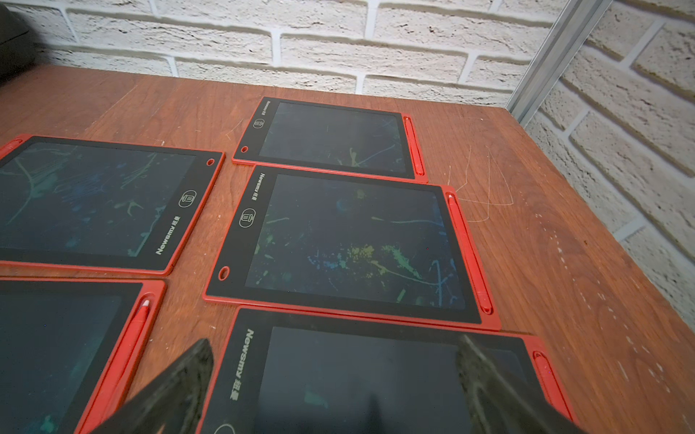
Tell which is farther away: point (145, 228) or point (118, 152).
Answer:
point (118, 152)
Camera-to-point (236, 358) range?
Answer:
~14.9 centimeters
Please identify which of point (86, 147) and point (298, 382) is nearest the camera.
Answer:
point (298, 382)
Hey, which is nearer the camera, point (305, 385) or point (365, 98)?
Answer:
point (305, 385)
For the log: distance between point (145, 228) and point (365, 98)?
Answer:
~32.3 centimeters
